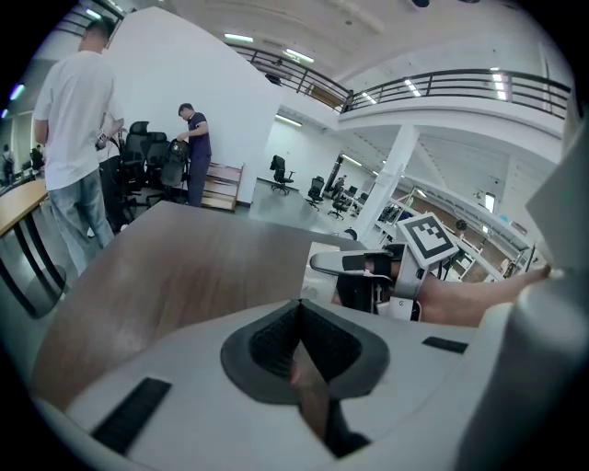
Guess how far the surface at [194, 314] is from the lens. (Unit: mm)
Roughly 225 mm.

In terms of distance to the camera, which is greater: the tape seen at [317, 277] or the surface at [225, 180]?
The surface at [225, 180].

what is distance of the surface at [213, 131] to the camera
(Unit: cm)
Roughly 169 cm.

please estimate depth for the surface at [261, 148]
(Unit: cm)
Roughly 211 cm.

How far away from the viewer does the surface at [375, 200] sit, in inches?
Roughly 81 in.

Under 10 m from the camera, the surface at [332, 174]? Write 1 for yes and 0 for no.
1

